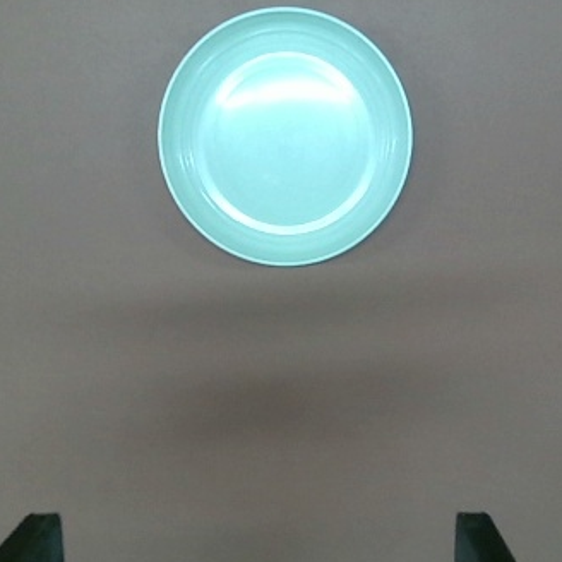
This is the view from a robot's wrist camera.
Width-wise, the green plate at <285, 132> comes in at 19.4 cm.
